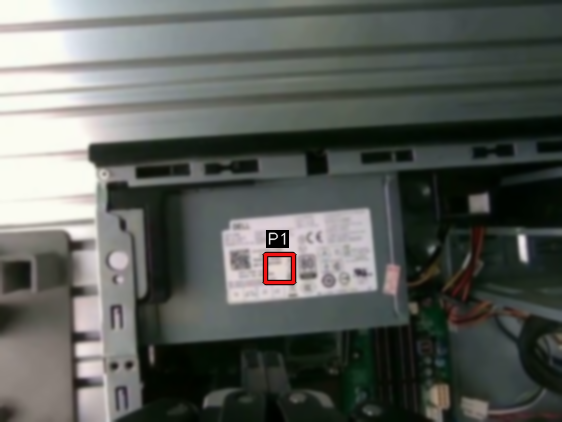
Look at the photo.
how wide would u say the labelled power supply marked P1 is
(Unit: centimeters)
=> About 8.8 cm, judging by the image.
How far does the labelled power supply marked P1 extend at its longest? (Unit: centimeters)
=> It's 13.6 cm long.
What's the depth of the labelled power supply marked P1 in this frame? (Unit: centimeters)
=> It's about 21.6 cm away.
